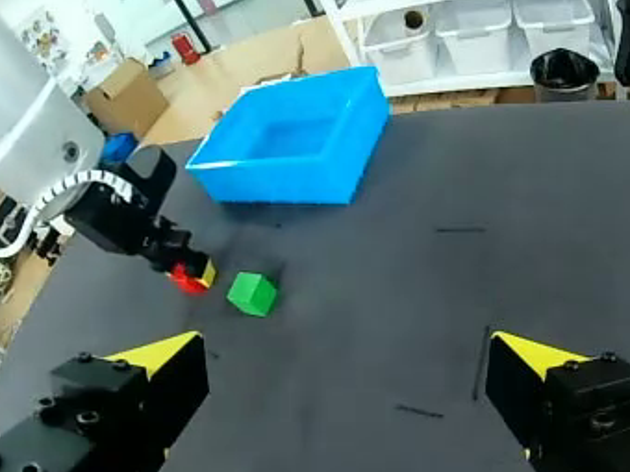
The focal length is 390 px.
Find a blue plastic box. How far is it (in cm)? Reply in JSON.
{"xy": [293, 141], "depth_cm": 54.2}
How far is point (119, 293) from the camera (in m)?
0.47
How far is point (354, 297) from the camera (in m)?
0.33
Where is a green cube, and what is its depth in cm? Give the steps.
Pixel: (251, 293)
Edges: (232, 283), (274, 304)
Size in pixels = √((274 − 232)² + (304 − 283)²) = 47 px
True size ≈ 4.4 cm
Distance from the camera = focal length × true size ÷ size in pixels = 390 × 4.4 ÷ 47 = 36.5 cm
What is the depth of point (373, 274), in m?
0.34
